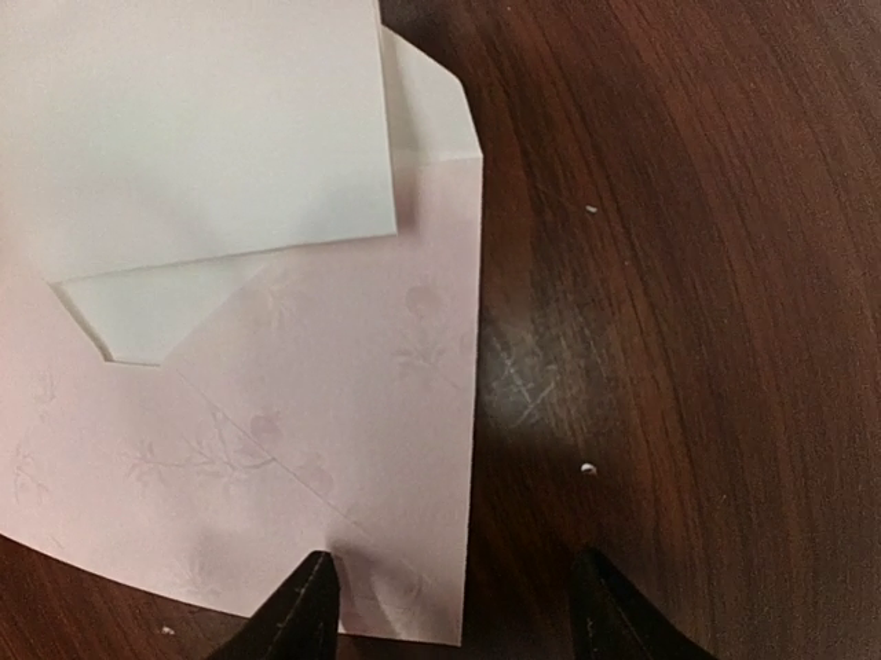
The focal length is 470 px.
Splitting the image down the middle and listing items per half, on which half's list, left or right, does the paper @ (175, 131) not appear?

right

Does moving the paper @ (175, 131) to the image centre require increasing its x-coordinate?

yes

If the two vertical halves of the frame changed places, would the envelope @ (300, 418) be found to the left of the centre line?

no

